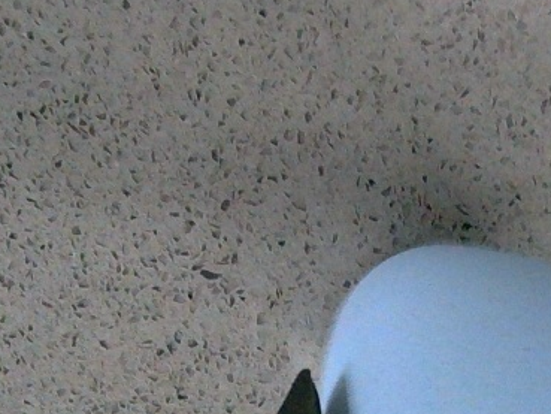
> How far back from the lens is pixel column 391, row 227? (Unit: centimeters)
16.6 cm
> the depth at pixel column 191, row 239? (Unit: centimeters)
16.3 cm
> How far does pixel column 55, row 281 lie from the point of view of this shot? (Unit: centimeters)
16.0 cm
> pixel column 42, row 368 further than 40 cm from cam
No
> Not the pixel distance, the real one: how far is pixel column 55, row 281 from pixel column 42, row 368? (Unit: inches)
0.9 in
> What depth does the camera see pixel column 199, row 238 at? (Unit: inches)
6.4 in
